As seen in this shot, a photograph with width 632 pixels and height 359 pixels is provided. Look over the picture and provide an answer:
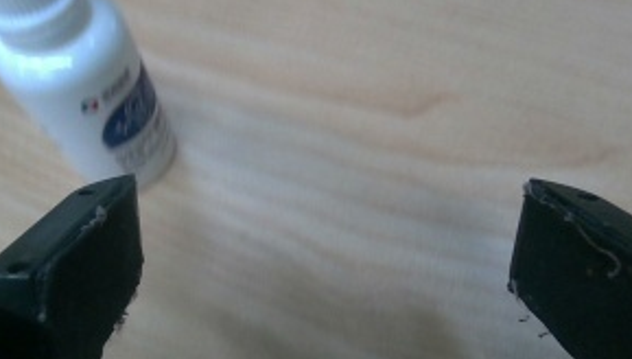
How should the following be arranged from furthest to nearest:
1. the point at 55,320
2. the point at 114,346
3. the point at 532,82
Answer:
the point at 532,82 > the point at 114,346 > the point at 55,320

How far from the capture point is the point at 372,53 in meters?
0.166

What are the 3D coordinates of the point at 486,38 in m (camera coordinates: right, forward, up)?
(0.059, 0.172, 0.050)

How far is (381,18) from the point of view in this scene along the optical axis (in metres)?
0.175

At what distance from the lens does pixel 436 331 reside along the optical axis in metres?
0.121

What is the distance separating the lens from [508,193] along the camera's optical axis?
0.142m

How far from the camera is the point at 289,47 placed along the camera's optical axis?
16.7cm

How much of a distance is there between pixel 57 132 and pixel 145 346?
0.187 feet

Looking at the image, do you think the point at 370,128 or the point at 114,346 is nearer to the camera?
the point at 114,346

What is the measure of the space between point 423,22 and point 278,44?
0.053 meters

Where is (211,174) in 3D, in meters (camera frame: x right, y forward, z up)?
(-0.032, 0.141, 0.002)

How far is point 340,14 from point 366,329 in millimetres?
113

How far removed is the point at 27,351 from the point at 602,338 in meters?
0.084

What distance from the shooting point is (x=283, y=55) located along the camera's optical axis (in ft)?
0.542

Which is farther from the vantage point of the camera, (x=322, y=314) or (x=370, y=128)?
(x=370, y=128)

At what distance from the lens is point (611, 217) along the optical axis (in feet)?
0.257

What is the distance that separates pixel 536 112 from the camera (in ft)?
0.512
